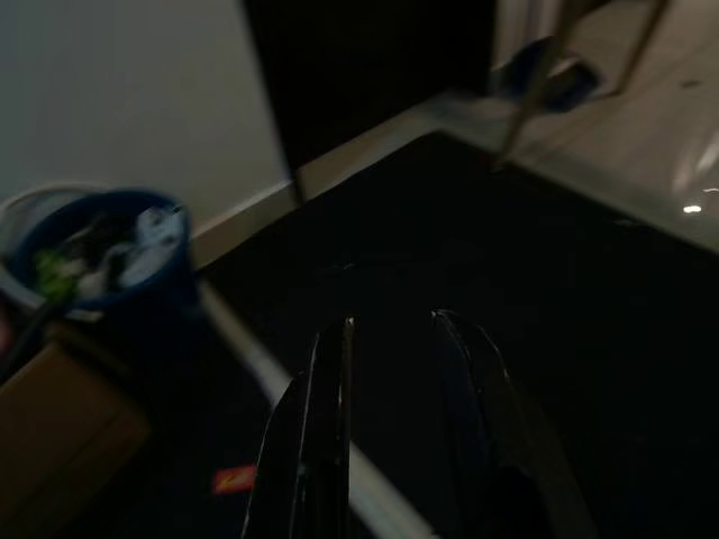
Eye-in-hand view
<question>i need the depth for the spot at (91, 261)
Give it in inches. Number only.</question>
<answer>33.5</answer>
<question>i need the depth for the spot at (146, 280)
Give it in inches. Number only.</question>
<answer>31.1</answer>
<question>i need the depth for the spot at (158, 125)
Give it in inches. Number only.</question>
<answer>37.1</answer>
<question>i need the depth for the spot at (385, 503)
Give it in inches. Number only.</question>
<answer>29.3</answer>
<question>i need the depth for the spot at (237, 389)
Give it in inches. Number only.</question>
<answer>36.7</answer>
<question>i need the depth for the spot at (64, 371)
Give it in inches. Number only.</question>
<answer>27.4</answer>
